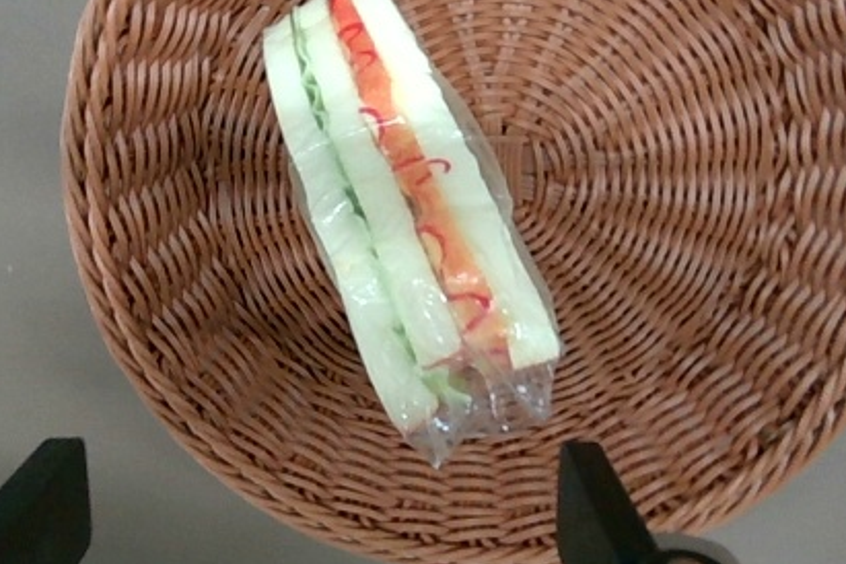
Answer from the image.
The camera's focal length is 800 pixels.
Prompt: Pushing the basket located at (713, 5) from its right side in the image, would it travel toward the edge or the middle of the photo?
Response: the middle

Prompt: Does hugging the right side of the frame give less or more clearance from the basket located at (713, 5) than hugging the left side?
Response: less

